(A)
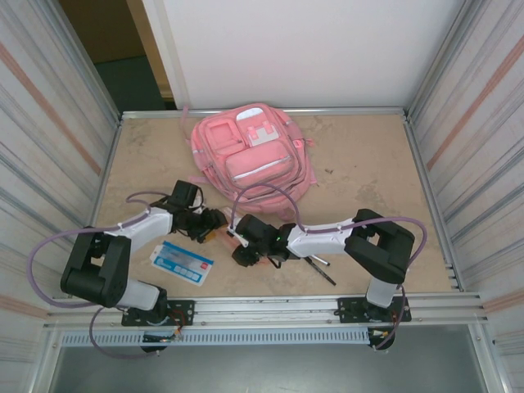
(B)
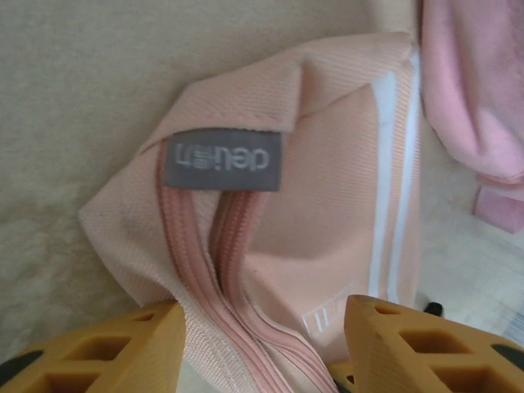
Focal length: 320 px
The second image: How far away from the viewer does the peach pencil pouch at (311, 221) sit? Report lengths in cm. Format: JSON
{"answer_cm": 10.9}
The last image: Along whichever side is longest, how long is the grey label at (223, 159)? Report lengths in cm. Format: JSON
{"answer_cm": 2.5}
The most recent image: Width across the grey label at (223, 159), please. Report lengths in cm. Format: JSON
{"answer_cm": 1.3}
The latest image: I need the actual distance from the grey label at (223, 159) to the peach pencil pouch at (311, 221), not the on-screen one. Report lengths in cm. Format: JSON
{"answer_cm": 5.1}
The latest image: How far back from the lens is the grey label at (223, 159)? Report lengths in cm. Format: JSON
{"answer_cm": 6.8}
